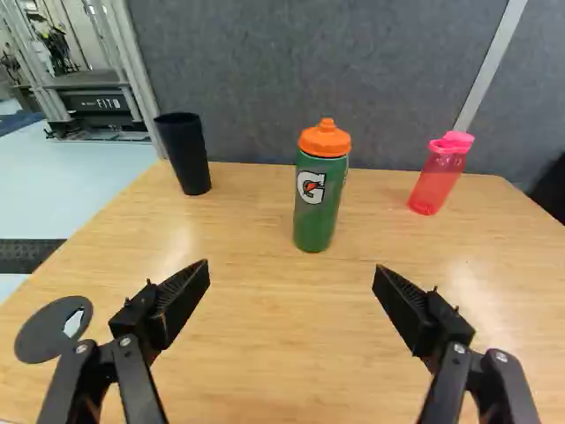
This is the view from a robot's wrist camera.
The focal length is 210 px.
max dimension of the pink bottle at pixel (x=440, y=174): 17.3 cm.
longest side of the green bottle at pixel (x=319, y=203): 21.1 cm.
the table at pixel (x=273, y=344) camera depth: 26.0 cm.
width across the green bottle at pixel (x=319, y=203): 6.7 cm.
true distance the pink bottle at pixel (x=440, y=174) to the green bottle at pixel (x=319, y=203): 27.8 cm.
